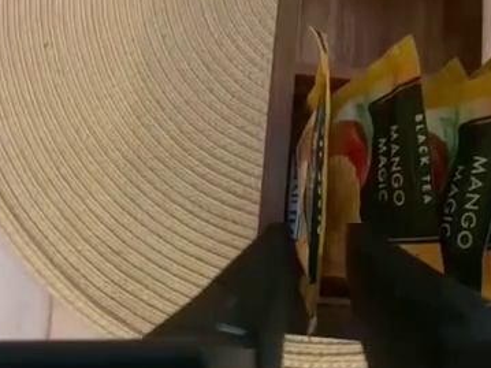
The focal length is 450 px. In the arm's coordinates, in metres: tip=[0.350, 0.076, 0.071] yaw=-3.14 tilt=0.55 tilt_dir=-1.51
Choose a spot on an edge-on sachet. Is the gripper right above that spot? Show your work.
Edge-on sachet: pixel (313, 174)
Spot straight below the gripper: (325, 246)
Offset right in the picture ≈ -0.002 m
Offset up in the picture ≈ 0.018 m
Picture right, in the arm's axes = (cos(yaw), sin(yaw)) = (cos(-3.14), sin(-3.14)) = (-1.000, -0.002)
Picture up, in the arm's axes = (-sin(yaw), cos(yaw)) = (0.002, -1.000)
Move = offset right × picture right + offset up × picture up = -0.002 × (-1.000, -0.002) + 0.018 × (0.002, -1.000) = (0.002, -0.018) m
New position = tip + move = (0.350, 0.076) + (0.002, -0.018) = (0.352, 0.058) m
Length of the move = √(0.002² + (-0.018)²) = 0.018 m
Lined up (within 0.02 m)? 0.018 < 0.02, so yes
